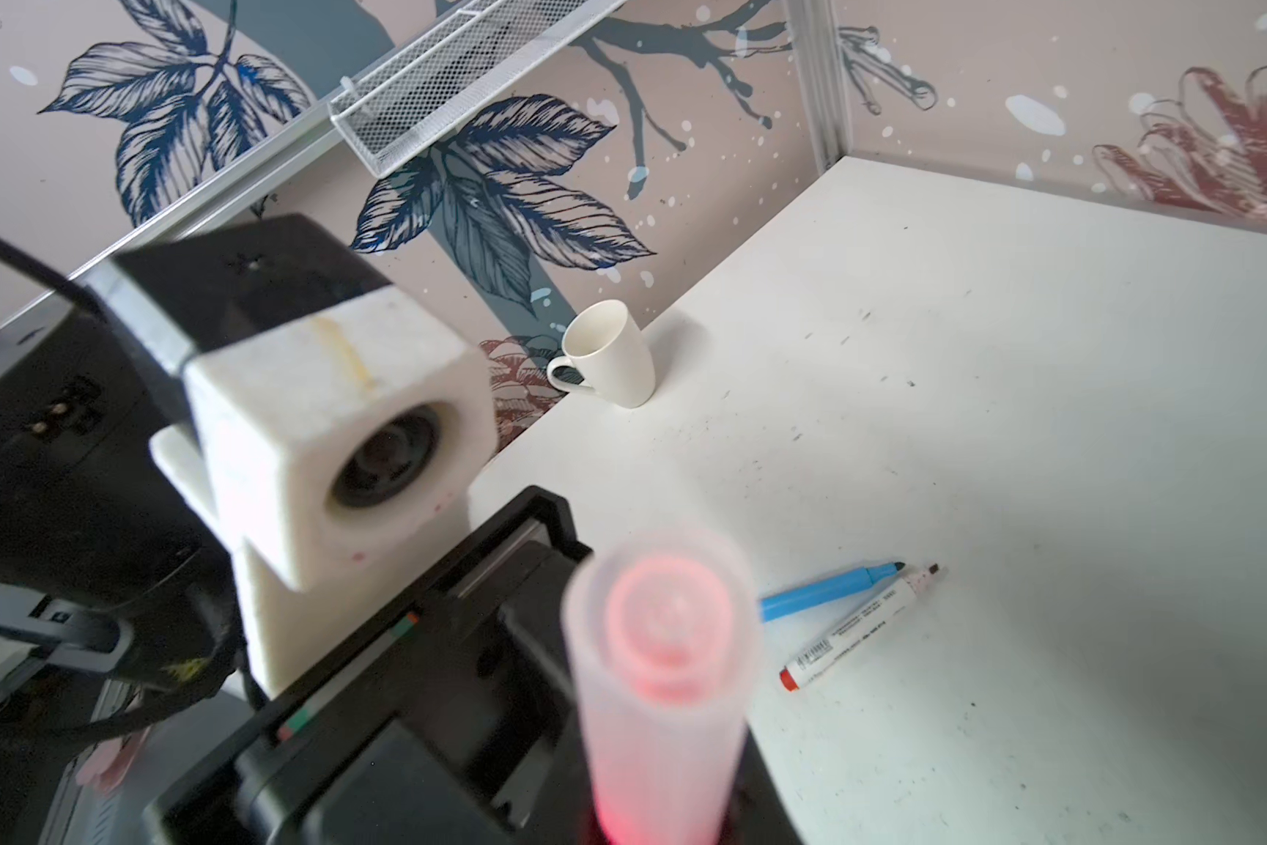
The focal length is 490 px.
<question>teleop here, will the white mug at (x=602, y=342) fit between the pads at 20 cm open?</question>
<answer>yes</answer>
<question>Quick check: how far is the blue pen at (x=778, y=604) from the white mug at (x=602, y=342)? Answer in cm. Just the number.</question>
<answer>31.6</answer>
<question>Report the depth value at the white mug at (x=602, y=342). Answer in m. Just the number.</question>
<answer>0.559</answer>
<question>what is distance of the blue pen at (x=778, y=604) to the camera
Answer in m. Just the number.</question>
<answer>0.372</answer>
